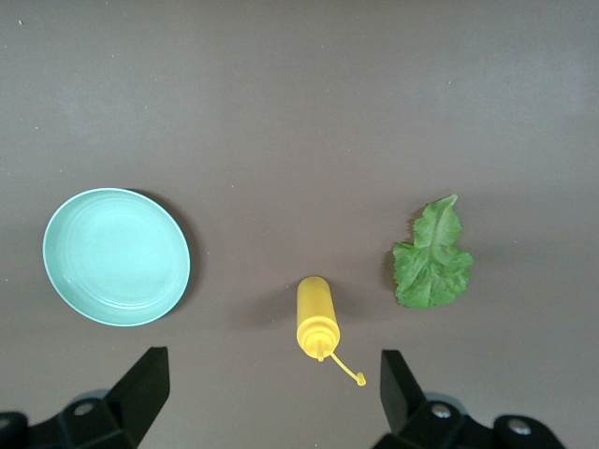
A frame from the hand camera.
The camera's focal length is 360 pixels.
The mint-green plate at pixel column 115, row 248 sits 0.43 m from the gripper's fingertips.
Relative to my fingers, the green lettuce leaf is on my right.
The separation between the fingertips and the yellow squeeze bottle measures 0.22 m.
